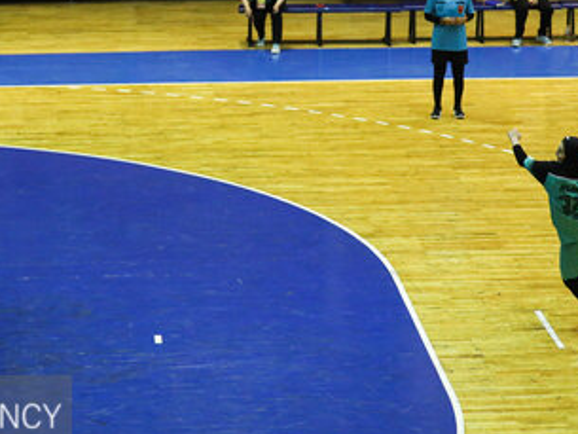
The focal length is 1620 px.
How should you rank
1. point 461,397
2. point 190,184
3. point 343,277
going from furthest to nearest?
1. point 190,184
2. point 343,277
3. point 461,397

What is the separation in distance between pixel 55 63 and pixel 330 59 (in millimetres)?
4176

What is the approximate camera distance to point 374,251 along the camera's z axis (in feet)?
49.2

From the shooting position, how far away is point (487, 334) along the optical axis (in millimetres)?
12879

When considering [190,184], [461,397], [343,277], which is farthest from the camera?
[190,184]

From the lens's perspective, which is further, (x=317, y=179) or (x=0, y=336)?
(x=317, y=179)

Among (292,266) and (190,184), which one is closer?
(292,266)

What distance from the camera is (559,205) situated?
1244 centimetres

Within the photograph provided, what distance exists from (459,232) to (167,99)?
711 cm

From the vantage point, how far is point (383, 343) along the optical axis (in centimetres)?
1265

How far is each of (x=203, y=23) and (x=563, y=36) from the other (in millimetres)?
6204

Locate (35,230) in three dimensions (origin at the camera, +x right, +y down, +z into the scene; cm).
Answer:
(-246, 13, 1568)

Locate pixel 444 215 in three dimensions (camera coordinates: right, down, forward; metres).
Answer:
(1.54, -0.02, 16.15)

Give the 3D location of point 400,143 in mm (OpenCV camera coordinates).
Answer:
(1314, -870, 19135)

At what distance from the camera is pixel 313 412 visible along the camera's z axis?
37.2 ft

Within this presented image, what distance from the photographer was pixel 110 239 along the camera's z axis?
15357 mm

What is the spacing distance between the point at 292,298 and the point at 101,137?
6432 millimetres

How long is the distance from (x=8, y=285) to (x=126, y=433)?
3.51 meters

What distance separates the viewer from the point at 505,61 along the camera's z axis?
2452 centimetres

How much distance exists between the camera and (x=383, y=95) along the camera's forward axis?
2186cm

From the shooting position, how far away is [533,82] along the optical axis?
2278 centimetres

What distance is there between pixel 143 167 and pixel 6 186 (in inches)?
64.2

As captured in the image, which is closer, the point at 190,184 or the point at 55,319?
the point at 55,319
